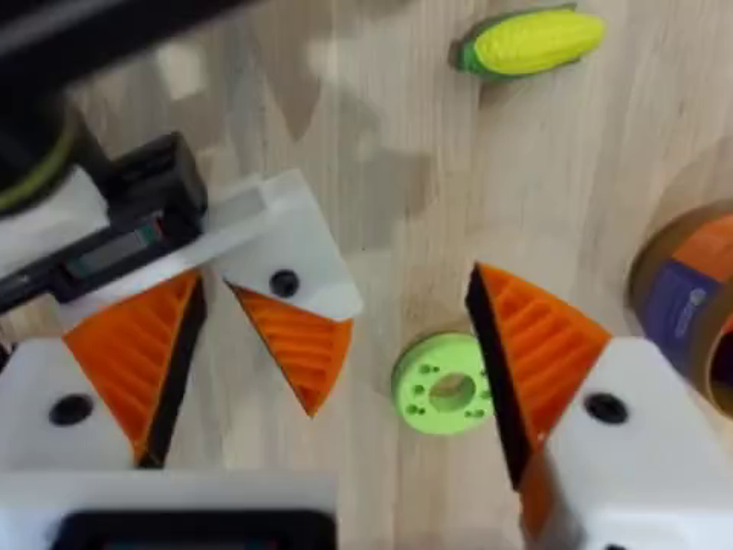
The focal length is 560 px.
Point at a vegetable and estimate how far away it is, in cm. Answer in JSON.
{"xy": [530, 42], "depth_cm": 32.3}
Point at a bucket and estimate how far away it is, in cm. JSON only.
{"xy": [723, 313], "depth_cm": 34.5}
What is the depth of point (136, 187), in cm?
16.6
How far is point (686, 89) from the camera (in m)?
0.378
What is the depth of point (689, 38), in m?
0.364
